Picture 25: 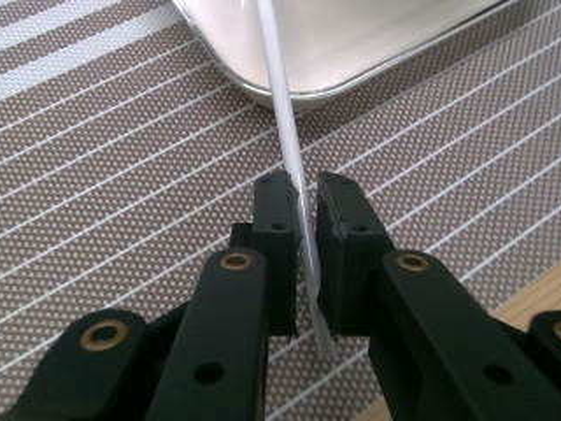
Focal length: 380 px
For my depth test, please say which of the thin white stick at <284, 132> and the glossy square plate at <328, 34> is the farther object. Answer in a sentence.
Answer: The glossy square plate lies farther out.
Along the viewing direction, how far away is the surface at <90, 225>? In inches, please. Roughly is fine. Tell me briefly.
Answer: Roughly 5 inches.
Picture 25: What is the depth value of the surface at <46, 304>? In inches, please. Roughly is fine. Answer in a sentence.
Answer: The depth is 4 inches.
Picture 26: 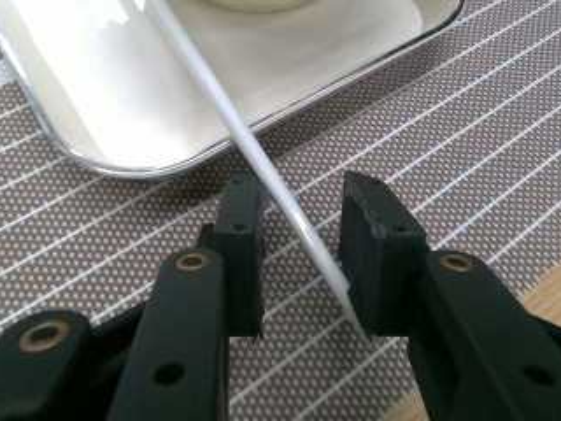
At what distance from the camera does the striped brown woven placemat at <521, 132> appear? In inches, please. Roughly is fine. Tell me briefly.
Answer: Looks like 5 inches.
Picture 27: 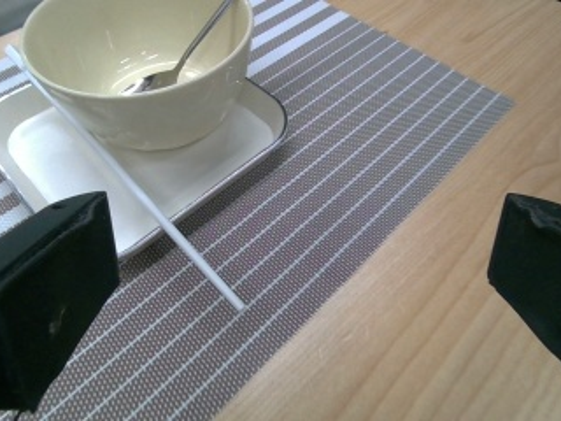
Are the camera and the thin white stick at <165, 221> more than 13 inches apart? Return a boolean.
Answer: False
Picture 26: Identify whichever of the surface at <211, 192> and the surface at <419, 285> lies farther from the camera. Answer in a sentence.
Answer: That's the surface at <211, 192>.
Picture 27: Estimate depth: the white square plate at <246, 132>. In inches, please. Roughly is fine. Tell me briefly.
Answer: Roughly 10 inches from the viewpoint.
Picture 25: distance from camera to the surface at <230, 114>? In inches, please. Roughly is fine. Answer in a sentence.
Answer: It's roughly 5 inches from the lens.
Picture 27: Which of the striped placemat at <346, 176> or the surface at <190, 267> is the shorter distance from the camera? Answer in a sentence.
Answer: Pretty sure it's the surface at <190, 267>.
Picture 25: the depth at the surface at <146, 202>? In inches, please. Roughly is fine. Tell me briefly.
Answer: Somewhere near 5 inches.
